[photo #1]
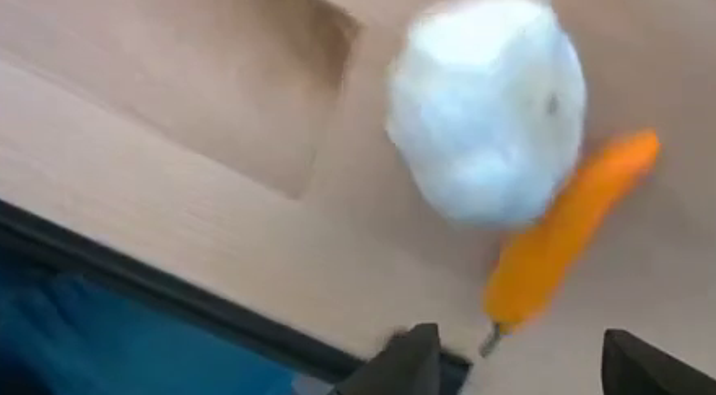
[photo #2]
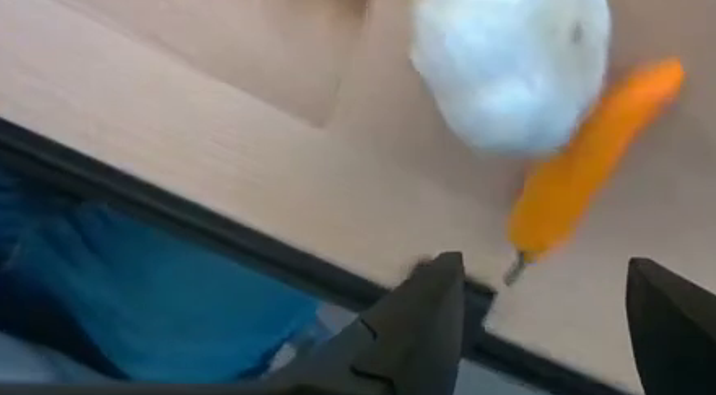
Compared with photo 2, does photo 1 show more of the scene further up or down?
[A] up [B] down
A
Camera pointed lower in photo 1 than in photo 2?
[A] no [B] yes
A
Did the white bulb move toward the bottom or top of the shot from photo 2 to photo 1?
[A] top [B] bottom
B
